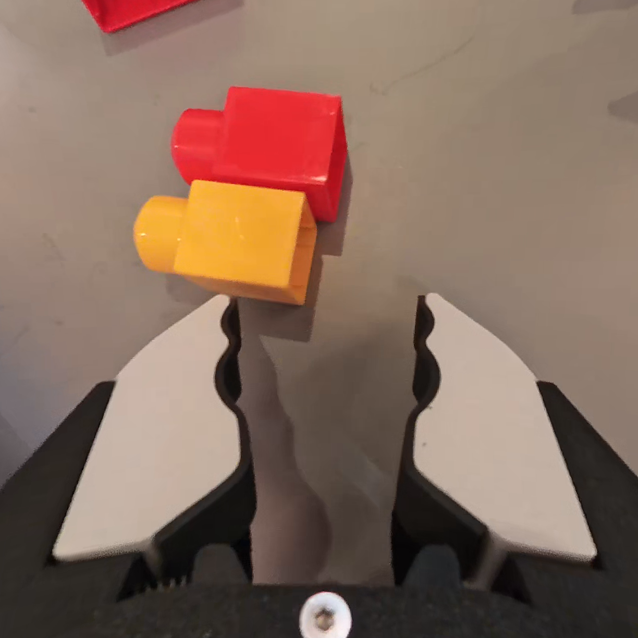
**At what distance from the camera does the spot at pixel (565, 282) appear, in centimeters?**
Roughly 14.9cm from the viewpoint.

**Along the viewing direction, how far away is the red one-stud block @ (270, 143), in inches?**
Somewhere near 5.4in.

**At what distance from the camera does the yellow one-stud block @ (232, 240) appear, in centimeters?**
About 13.4cm from the camera.

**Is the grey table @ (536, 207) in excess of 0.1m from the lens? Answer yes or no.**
yes

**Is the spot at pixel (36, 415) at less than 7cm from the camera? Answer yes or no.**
no

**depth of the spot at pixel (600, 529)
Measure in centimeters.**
I'd say 6.0cm.

